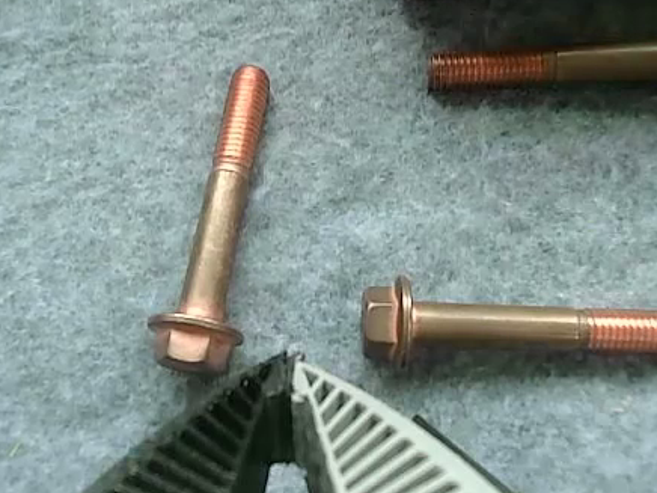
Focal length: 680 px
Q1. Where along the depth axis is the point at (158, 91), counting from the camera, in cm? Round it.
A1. 17cm

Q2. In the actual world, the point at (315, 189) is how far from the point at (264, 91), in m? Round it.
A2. 0.03m

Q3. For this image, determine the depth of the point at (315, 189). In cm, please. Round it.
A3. 16cm

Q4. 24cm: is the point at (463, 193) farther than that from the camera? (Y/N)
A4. N

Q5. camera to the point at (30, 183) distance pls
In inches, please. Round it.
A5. 7in

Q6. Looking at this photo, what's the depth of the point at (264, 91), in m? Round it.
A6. 0.17m

